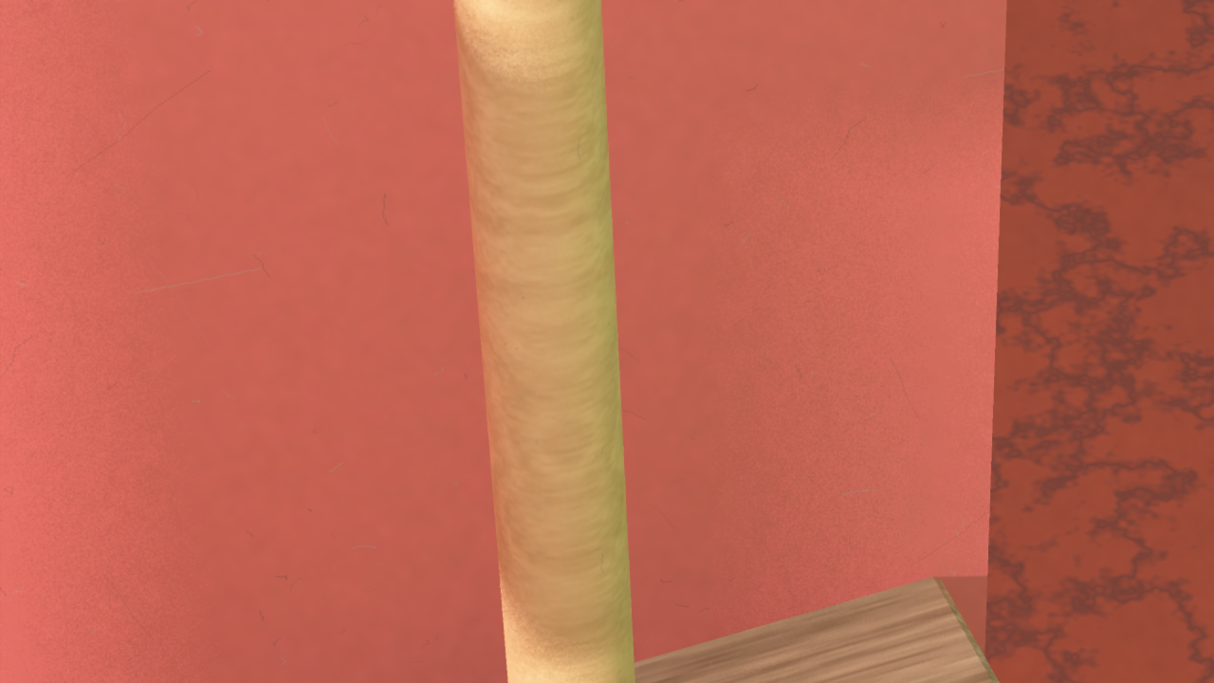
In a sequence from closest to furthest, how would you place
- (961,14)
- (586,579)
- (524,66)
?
(524,66)
(586,579)
(961,14)

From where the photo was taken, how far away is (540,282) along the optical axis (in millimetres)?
608

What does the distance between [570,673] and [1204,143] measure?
161.6 centimetres

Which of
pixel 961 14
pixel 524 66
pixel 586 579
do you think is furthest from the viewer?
pixel 961 14

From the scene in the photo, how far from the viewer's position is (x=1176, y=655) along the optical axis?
78.15 inches

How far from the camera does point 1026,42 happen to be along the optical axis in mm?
2308

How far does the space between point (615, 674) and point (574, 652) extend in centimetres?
1.1

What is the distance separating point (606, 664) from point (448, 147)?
0.387ft

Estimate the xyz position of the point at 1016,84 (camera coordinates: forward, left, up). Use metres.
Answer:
(2.283, -0.217, 0.136)

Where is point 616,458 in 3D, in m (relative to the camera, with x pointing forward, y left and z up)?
(0.641, -0.001, -0.017)

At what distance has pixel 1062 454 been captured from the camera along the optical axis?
2.08 meters

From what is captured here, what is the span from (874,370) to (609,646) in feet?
0.55

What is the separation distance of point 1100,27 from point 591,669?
168.4cm

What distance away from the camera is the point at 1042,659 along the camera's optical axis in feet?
6.52

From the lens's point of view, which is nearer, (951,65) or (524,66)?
(524,66)

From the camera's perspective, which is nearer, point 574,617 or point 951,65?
point 574,617

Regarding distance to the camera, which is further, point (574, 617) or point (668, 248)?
point (668, 248)

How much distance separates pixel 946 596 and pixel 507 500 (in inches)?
9.26

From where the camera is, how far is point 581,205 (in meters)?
0.60

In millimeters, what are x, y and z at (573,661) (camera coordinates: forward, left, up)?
(663, 5, -49)

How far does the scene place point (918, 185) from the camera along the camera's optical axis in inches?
31.13

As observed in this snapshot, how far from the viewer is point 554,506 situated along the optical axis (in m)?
0.64

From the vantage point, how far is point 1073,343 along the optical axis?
2.14 meters
